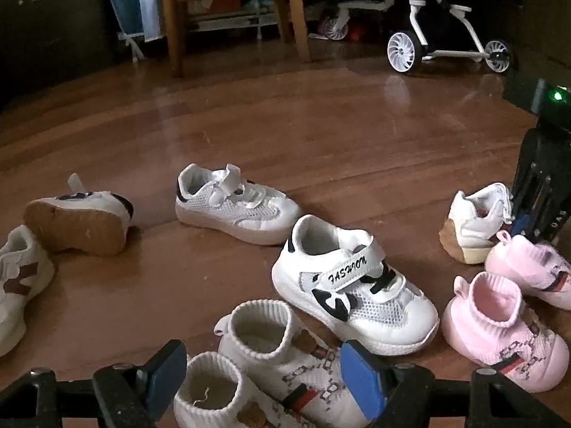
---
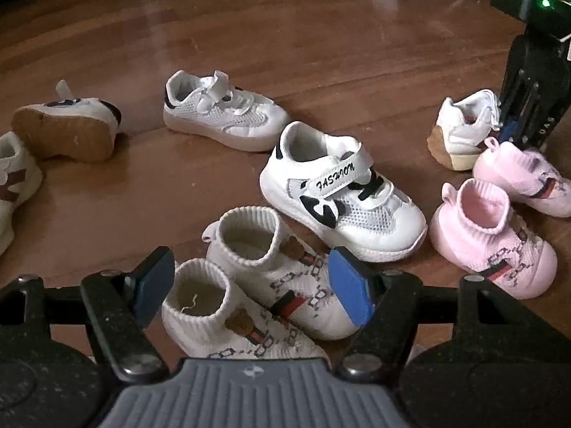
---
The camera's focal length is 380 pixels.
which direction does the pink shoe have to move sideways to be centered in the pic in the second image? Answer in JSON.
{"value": "left"}
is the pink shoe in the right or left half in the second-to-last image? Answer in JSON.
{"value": "right"}
